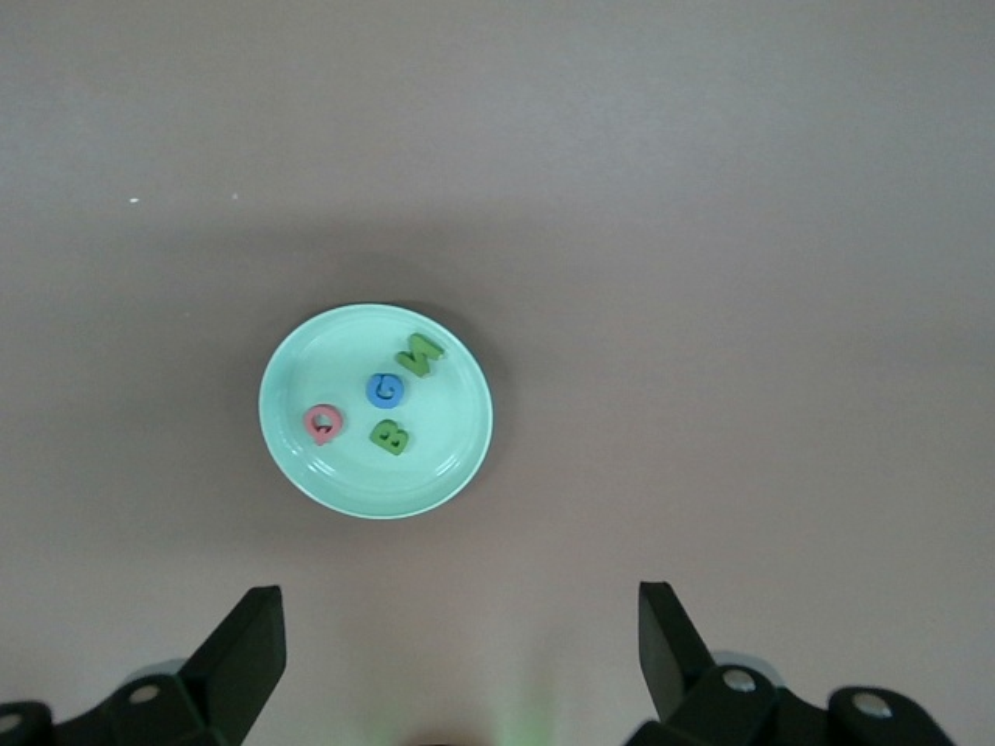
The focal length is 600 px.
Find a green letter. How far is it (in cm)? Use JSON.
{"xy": [426, 350], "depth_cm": 51.3}
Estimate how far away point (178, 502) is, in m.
0.569
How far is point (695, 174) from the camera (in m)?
0.477
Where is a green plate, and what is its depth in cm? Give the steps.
Position in the image: (395, 462)
Endpoints: (260, 411), (492, 411)
Span in pixels = 492 - 260 = 232 px
Real span ~ 19.8 cm
Depth = focal length * real span / span in pixels = 600 * 19.8 / 232 = 51.2 cm
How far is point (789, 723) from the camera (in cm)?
9.8
